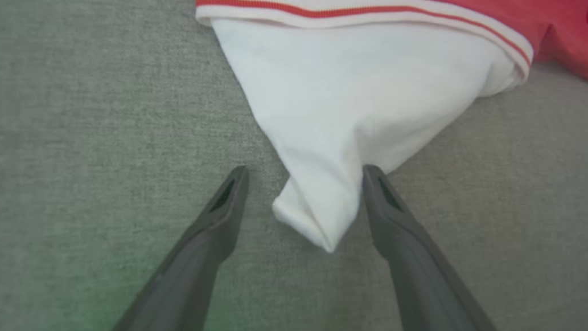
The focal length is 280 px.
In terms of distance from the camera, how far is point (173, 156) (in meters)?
0.119

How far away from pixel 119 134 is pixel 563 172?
0.258m

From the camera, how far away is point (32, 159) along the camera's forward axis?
0.106 m

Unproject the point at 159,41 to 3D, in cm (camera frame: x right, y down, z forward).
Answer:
(-6.1, -5.7, 12.8)

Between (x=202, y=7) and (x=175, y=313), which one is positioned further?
(x=202, y=7)

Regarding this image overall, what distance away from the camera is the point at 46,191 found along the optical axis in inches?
4.12

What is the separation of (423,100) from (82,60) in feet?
0.488

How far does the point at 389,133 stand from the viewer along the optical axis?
12.0 cm

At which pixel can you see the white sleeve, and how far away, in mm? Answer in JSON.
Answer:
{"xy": [348, 109], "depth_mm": 117}

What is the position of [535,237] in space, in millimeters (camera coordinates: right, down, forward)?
(145, 43, 156)

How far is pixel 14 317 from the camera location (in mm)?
94

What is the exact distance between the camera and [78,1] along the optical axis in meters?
0.121

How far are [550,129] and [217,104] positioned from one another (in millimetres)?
216

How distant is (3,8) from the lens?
113 millimetres

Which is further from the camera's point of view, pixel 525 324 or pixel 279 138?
pixel 525 324

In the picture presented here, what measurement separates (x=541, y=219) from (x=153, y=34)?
23.7 cm

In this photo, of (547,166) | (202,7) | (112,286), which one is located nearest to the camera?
(112,286)

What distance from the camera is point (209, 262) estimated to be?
7.7cm

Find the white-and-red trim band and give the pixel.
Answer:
(359, 7)
